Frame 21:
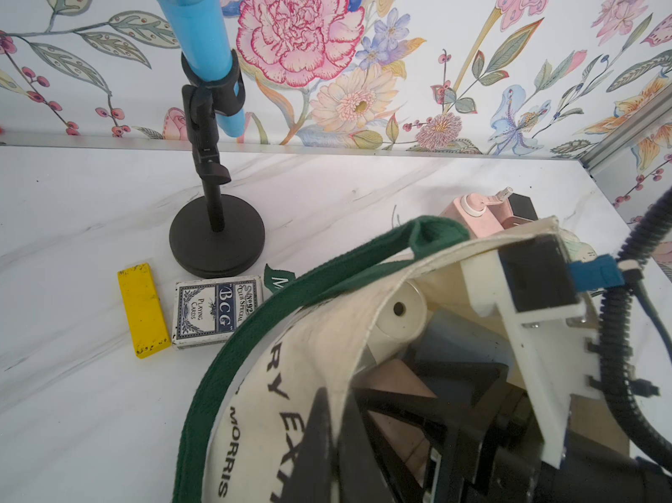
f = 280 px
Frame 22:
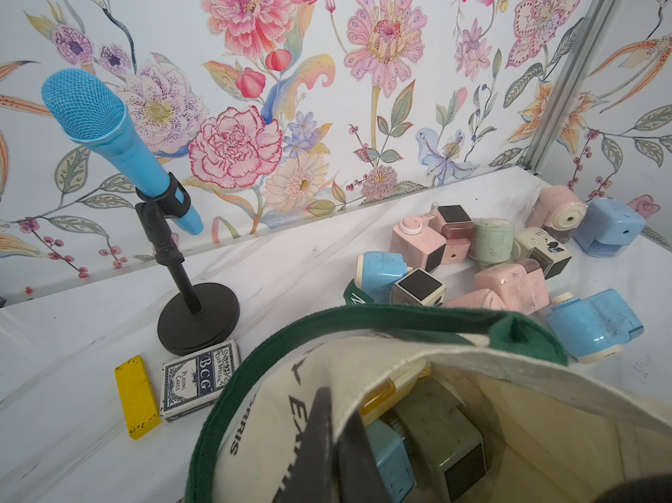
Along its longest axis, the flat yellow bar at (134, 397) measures nine centimetres.
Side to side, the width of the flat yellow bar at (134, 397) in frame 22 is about four centimetres.
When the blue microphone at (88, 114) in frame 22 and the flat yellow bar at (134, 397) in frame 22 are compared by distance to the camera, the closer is the blue microphone.
